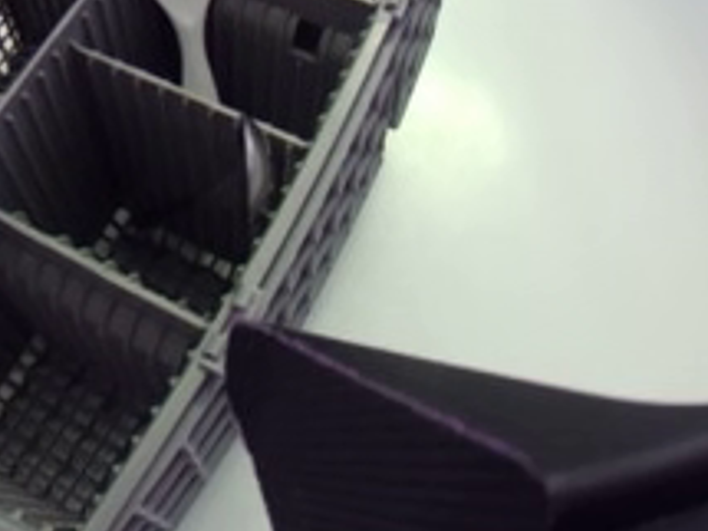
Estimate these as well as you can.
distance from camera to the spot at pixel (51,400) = 24.3 cm.
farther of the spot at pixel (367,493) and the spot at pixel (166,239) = The spot at pixel (166,239).
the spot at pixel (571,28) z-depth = 34.9 cm.
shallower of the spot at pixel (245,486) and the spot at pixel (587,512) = The spot at pixel (587,512).
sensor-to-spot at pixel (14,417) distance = 23.9 cm.
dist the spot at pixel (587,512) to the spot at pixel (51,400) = 23.2 cm.
